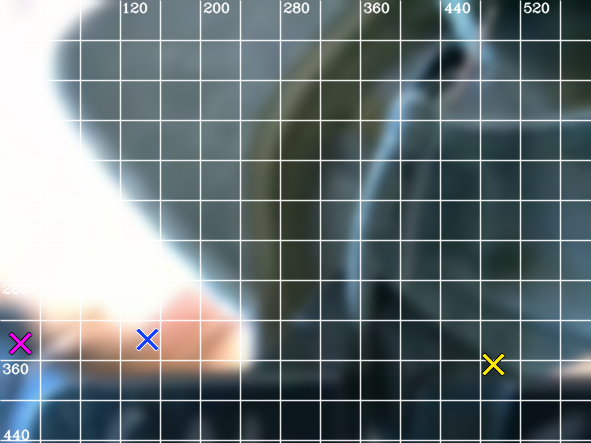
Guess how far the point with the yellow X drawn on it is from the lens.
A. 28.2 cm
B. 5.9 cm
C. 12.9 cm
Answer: B. 5.9 cm
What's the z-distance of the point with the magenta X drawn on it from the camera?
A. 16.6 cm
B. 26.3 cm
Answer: B. 26.3 cm
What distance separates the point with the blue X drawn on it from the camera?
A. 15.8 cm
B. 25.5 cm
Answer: B. 25.5 cm
